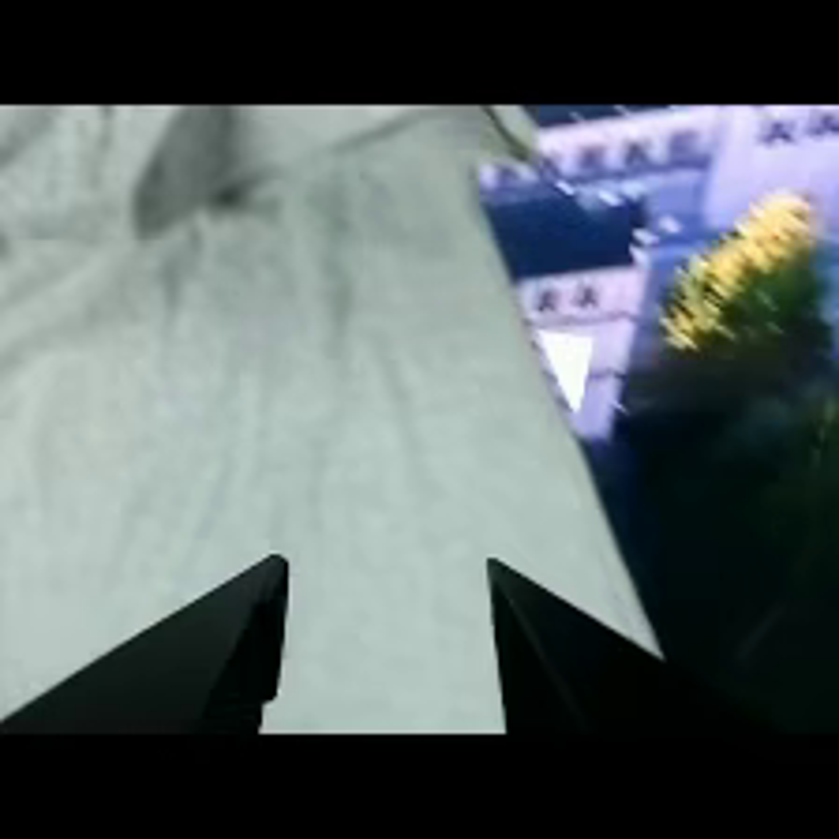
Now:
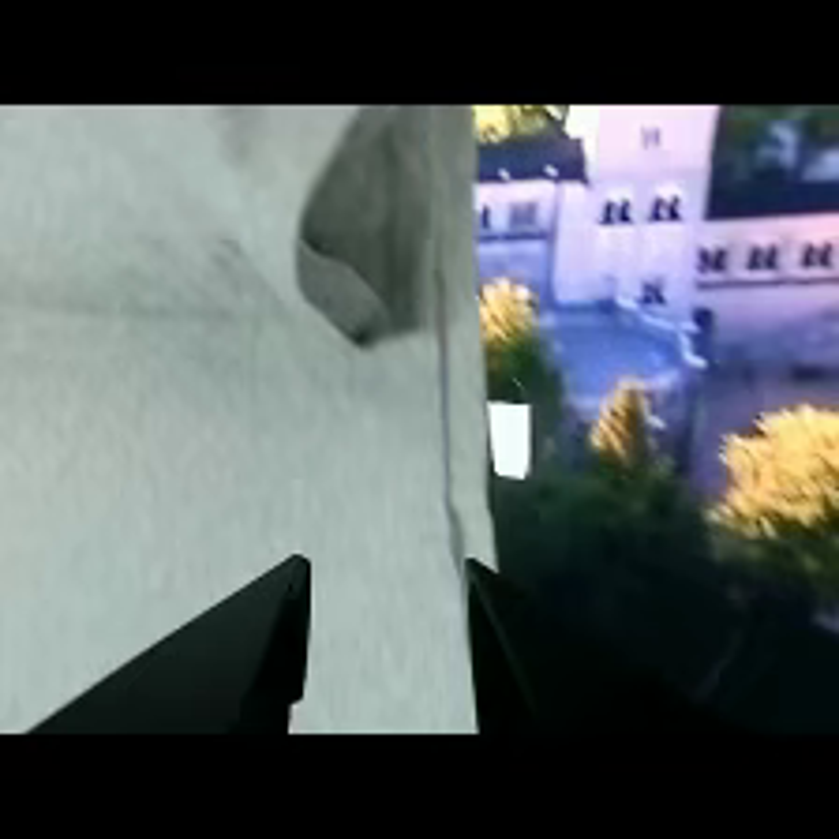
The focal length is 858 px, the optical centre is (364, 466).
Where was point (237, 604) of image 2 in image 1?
on the gripper
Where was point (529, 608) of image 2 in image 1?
on the gripper
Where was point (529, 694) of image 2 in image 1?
on the gripper
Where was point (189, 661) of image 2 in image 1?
on the gripper
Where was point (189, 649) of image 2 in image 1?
on the gripper
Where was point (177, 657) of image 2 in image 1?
on the gripper
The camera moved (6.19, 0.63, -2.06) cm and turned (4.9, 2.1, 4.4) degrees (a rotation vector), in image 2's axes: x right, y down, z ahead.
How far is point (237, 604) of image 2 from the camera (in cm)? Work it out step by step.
Match in image 1: it moves with the camera, so can't triangulate
Depth by eye ≈ 16.2 cm
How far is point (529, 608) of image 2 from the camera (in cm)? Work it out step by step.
Match in image 1: it moves with the camera, so can't triangulate
Depth by eye ≈ 16.5 cm
